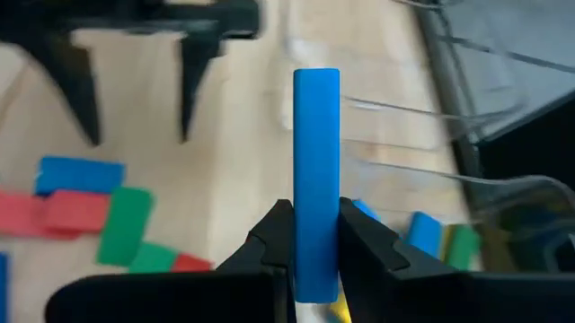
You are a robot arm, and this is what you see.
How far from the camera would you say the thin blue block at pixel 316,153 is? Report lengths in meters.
0.088
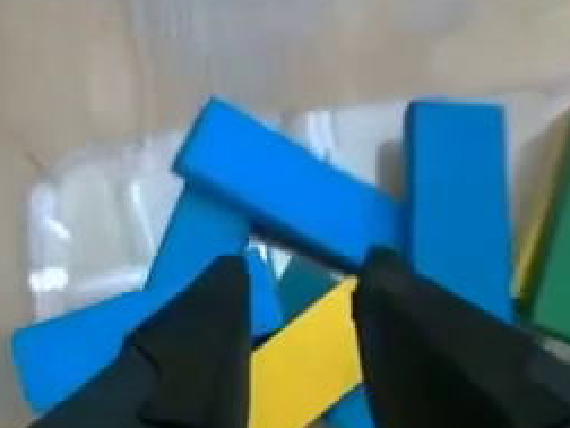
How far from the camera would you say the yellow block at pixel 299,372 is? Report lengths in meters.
0.211
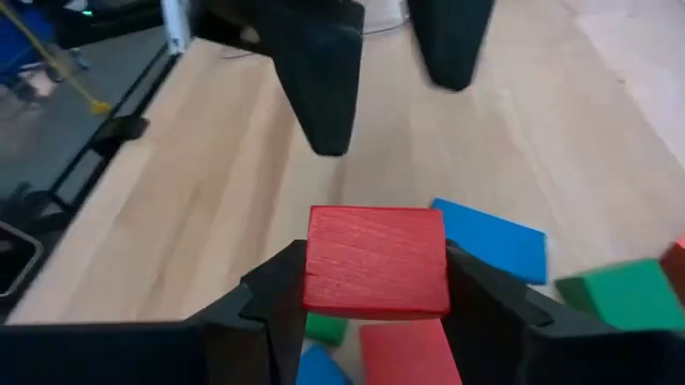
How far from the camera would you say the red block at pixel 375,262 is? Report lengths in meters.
0.093
